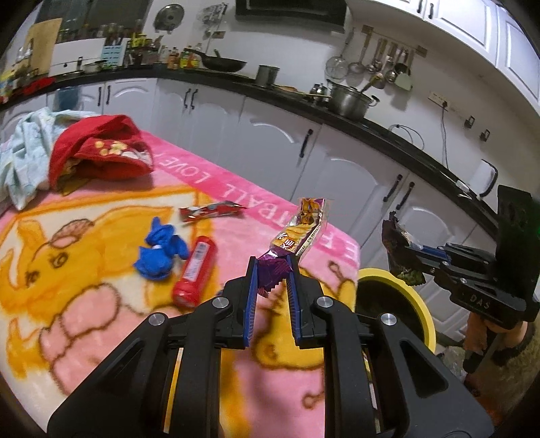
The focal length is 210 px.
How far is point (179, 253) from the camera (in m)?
0.217
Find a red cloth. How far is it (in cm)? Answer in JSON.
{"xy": [101, 152], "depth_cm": 24.6}
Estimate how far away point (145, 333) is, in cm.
5.6
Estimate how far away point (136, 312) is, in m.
0.167
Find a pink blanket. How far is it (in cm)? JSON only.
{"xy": [101, 303], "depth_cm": 15.4}
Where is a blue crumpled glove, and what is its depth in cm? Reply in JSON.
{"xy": [160, 249], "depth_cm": 21.2}
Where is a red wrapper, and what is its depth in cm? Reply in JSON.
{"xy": [209, 212], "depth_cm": 31.8}
